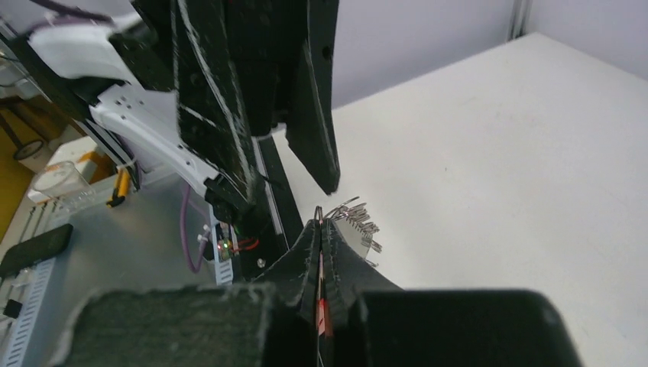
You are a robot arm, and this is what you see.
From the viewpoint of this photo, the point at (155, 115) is 472mm away.
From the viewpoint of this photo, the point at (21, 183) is 2225mm away.
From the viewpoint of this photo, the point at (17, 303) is 600mm away.
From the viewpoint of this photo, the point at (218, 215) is 554mm away.
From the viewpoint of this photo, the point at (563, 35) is 729mm away.
